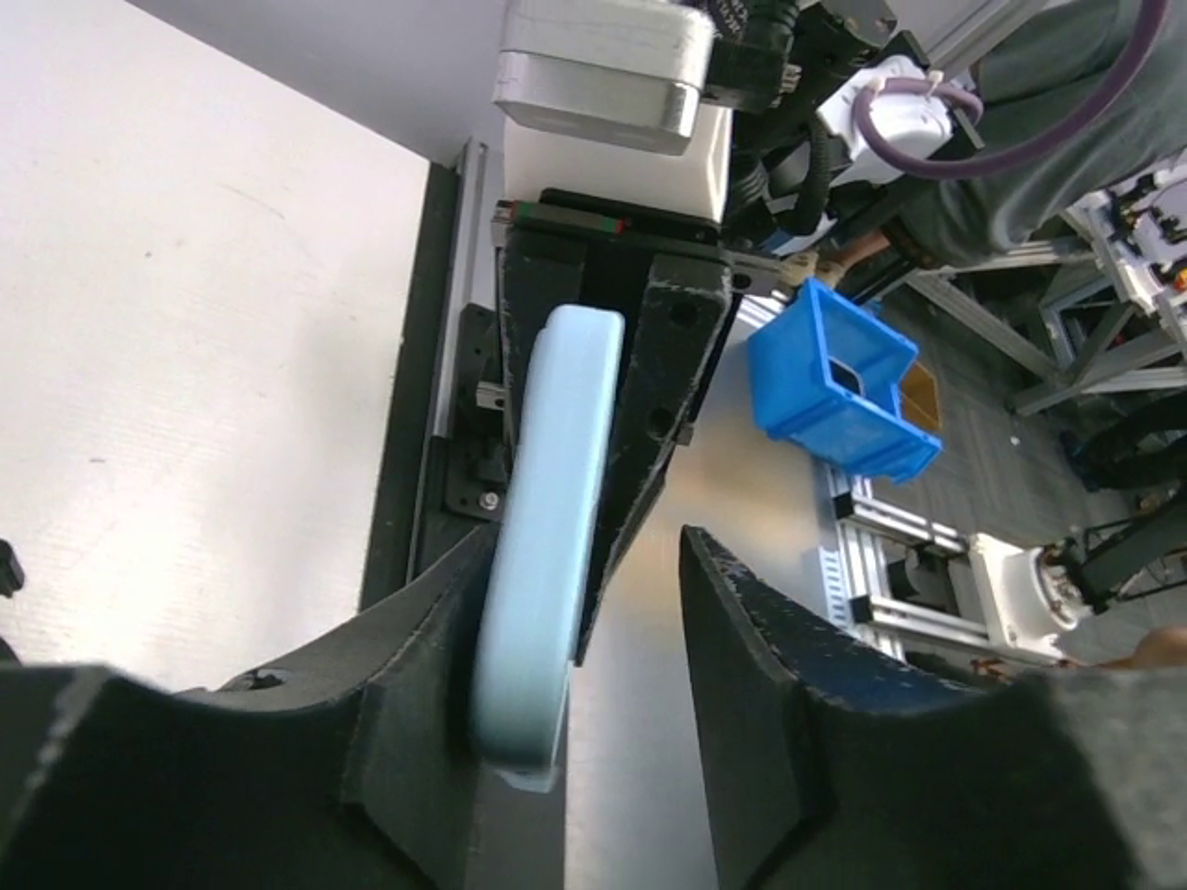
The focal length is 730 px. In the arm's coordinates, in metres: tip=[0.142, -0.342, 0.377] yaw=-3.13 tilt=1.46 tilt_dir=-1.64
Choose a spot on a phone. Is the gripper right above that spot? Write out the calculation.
Phone: at (548, 521)
Where the gripper would land: (201, 760)
Error right in the image ≈ -0.029 m (measured parallel to the ground, though from here the point appears right of the landing spot)
Error up in the image ≈ -0.017 m (measured parallel to the ground, though from here the point appears above the landing spot)
Image right, in the arm's axes = (cos(yaw), sin(yaw)) = (cos(-3.13), sin(-3.13)) = (-1.000, -0.012)
Image up, in the arm's axes = (-sin(yaw), cos(yaw)) = (0.012, -1.000)
Move = error right × image right + error up × image up = -0.029 × (-1.000, -0.012) + (-0.017) × (0.012, -1.000) = (0.029, 0.017) m
Target = tip + move = (0.142, -0.342) + (0.029, 0.017) = (0.171, -0.325) m
Length of the move = √(0.029² + 0.017²) = 0.034 m
Lined up (within 0.02 m)? 0.034 ≥ 0.02, so no
